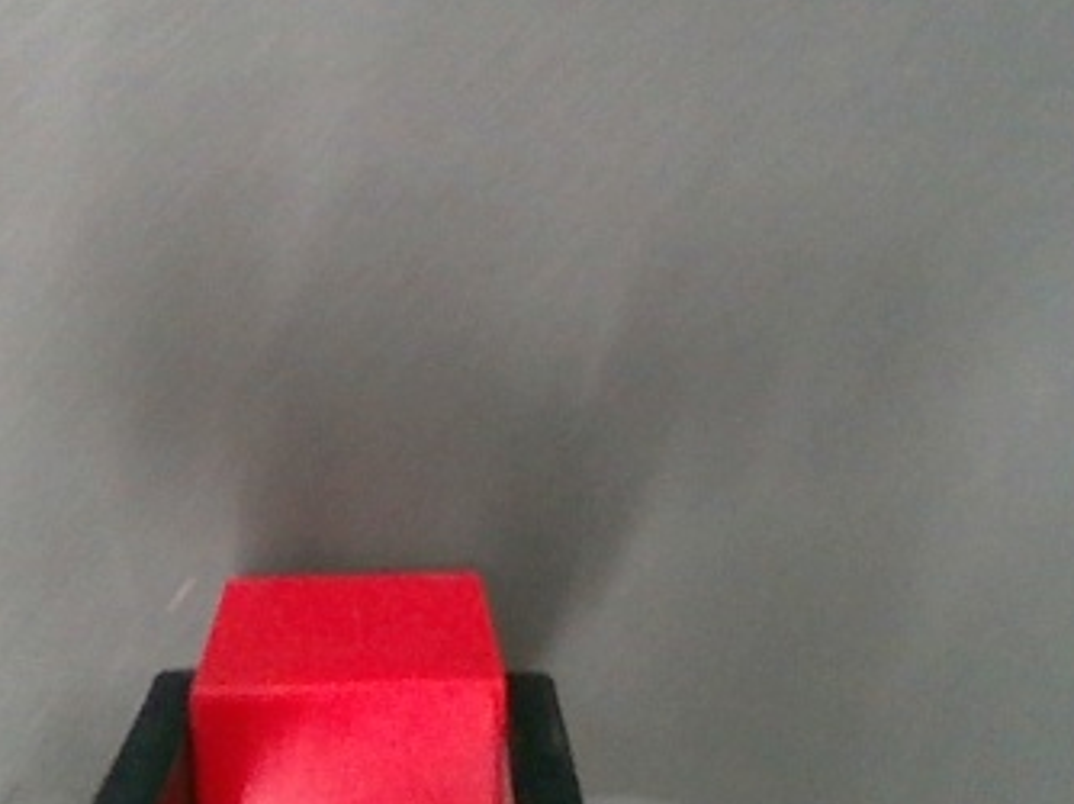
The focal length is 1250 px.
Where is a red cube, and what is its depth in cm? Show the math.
Location: (348, 705)
Endpoints: (196, 778), (505, 763)
Size in pixels = √((505 - 196)² + (778 - 763)²) = 309 px
True size ≈ 3.3 cm
Distance from the camera = focal length · true size / size in pixels = 1250 · 3.3 / 309 = 13.3 cm
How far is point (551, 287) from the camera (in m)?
0.178
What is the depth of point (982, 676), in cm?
19.3
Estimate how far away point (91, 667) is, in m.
0.179
